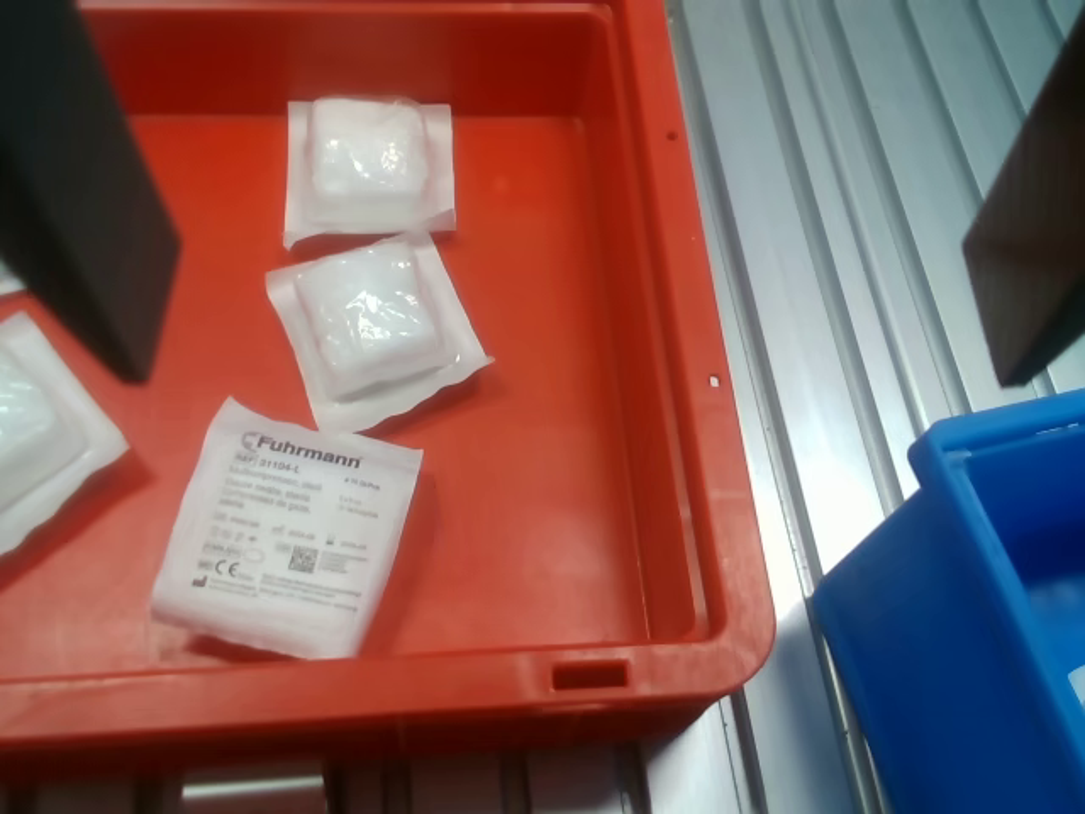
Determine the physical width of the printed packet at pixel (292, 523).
72 millimeters
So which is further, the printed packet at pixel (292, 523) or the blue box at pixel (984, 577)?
The printed packet
